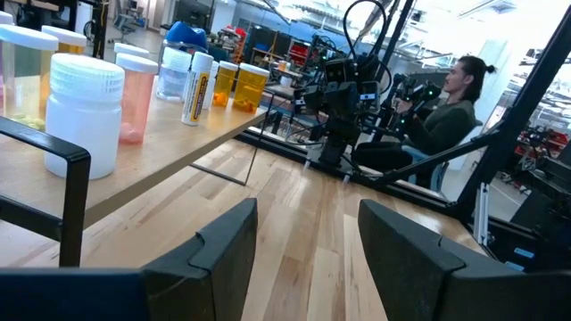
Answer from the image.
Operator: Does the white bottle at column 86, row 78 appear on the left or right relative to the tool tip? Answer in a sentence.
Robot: The lateral correction needed for the white bottle at column 86, row 78 is to the left.
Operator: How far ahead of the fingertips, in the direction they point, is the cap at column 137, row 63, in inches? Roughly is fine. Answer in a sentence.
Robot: Along the tool axis, the cap at column 137, row 63 sits beyond the tool tip by 4 in.
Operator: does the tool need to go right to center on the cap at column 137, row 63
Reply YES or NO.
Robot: NO
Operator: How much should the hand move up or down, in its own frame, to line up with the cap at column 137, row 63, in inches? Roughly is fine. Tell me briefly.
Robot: It's 2 in up.
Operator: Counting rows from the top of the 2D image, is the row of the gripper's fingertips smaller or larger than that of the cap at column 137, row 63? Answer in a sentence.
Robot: The row number is larger for the gripper's fingertips.
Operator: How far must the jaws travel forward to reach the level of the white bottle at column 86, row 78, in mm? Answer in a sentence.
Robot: Along where the gripper points, the separation between its tips and the white bottle at column 86, row 78 is 42 mm.
